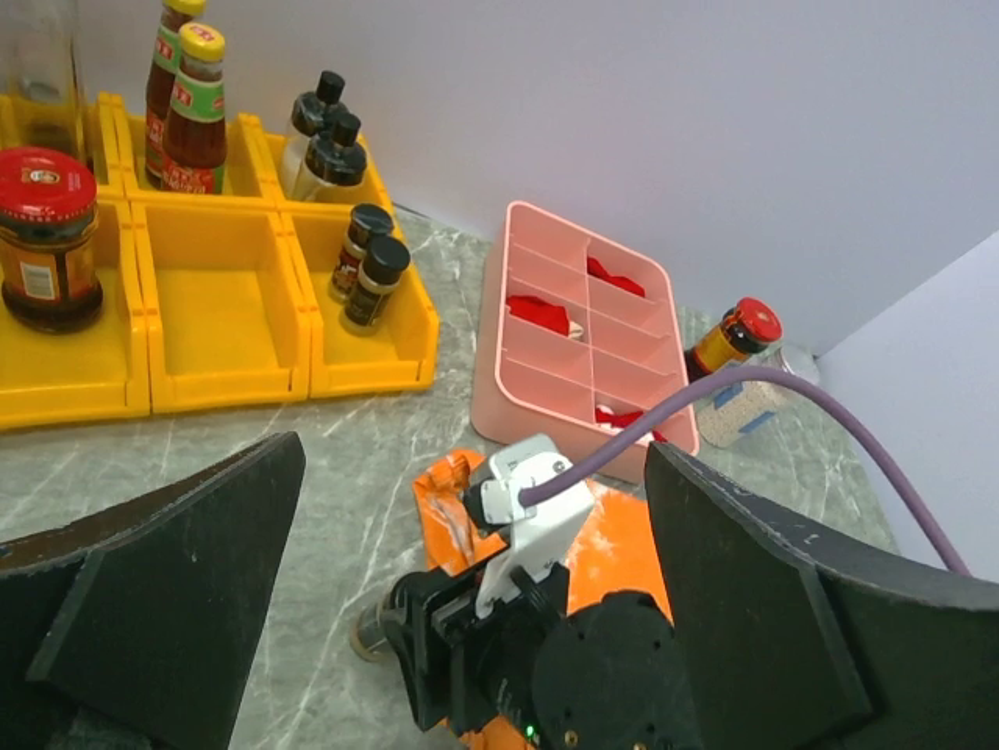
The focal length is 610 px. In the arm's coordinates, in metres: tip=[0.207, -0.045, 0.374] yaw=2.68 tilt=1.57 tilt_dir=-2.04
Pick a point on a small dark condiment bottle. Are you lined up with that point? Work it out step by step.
Small dark condiment bottle: at (386, 258)
Going straight down, the gripper lands at: (243, 714)
Offset right in the image ≈ 0.015 m
Offset up in the image ≈ 0.351 m
Image right, in the arm's axes = (cos(yaw), sin(yaw)) = (cos(2.68), sin(2.68)) = (-0.895, 0.445)
Image up, in the arm's axes = (-sin(yaw), cos(yaw)) = (-0.445, -0.895)
Move = offset right · image right + offset up · image up = 0.015 · (-0.895, 0.445) + 0.351 · (-0.445, -0.895) = (-0.170, -0.307) m
Target = tip + move = (0.207, -0.045) + (-0.170, -0.307) = (0.037, -0.352) m
Distance to move = √((-0.170)² + (-0.307)²) = 0.351 m
Lined up (within 0.02 m)? 0.351 ≥ 0.02, so no
